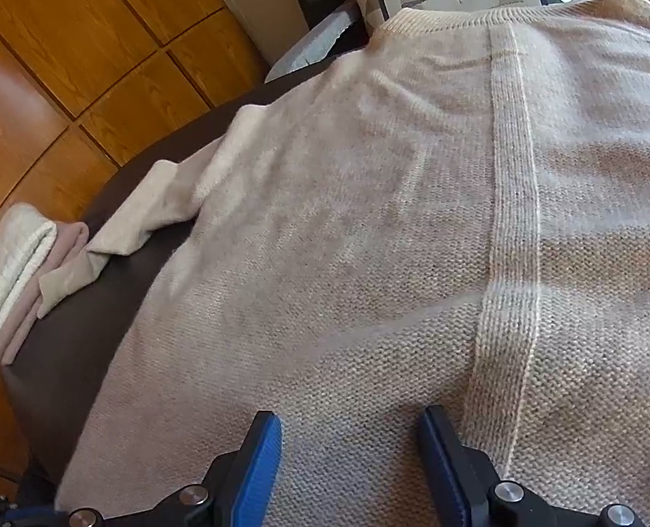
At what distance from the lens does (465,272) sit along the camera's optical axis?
137 mm

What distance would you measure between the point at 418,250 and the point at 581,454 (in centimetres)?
10.0

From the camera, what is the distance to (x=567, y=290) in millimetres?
111

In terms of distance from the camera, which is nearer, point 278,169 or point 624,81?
point 624,81

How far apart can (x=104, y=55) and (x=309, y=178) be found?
0.978 m

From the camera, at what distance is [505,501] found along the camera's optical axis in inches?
2.52

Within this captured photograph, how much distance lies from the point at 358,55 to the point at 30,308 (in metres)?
0.550

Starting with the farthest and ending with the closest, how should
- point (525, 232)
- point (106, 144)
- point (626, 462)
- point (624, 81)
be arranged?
point (106, 144) > point (624, 81) > point (525, 232) > point (626, 462)

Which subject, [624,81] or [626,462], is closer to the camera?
[626,462]

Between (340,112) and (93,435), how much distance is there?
0.933 ft

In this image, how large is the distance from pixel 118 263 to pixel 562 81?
1.399 ft

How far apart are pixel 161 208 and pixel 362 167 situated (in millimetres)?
252

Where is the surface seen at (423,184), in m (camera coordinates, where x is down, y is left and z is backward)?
(-0.039, -0.047, -0.183)

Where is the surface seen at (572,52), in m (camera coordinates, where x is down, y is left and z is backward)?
(-0.162, -0.173, -0.210)

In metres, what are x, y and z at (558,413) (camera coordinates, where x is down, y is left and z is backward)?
(0.040, -0.065, -0.089)

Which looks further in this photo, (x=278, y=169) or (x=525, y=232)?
(x=278, y=169)

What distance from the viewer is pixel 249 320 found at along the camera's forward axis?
0.605ft

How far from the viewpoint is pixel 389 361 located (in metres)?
0.128

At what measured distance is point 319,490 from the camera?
4.34 inches

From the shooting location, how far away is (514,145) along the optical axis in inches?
6.66

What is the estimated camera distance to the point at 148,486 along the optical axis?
142mm

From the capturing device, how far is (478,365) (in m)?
0.111

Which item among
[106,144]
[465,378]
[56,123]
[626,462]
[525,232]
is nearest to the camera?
[626,462]
